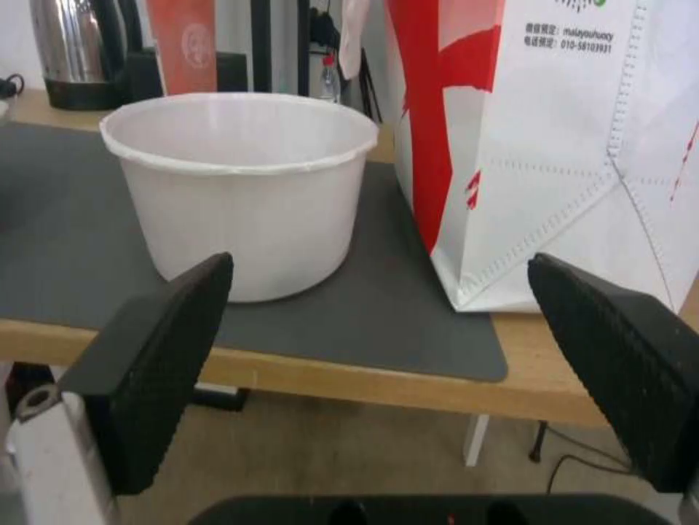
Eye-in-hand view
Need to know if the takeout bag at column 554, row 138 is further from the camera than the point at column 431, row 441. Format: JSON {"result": false}
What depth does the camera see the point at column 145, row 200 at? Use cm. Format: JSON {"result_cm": 24.6}
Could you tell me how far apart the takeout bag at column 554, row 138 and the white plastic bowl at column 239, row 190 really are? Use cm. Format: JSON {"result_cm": 21.1}
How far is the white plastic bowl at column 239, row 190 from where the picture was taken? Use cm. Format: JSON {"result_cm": 22.4}
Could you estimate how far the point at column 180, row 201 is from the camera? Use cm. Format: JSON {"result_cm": 23.1}
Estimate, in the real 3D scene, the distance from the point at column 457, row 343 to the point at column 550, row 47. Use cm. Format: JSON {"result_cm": 15.8}
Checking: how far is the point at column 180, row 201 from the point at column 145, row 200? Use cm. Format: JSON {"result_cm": 3.5}
